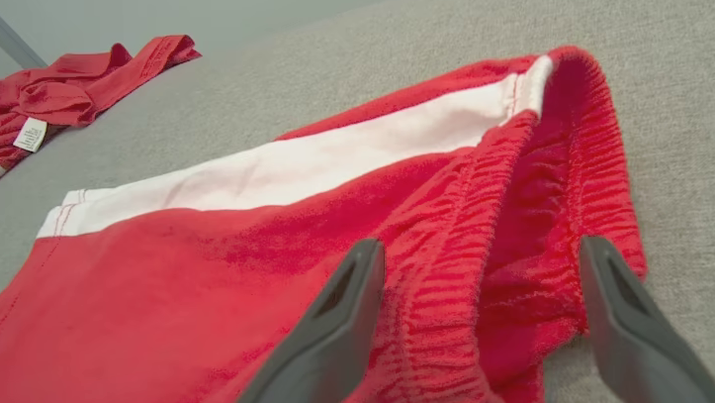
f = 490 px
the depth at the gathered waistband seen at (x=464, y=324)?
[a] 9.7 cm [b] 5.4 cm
a
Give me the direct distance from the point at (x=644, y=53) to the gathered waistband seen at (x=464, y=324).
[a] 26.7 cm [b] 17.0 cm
b
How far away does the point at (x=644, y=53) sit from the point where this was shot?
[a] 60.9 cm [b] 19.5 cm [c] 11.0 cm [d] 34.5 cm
b
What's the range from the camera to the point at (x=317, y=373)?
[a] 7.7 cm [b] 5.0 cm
a
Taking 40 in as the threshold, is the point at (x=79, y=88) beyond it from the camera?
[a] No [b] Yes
a
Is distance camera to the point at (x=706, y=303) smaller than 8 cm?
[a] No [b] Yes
a
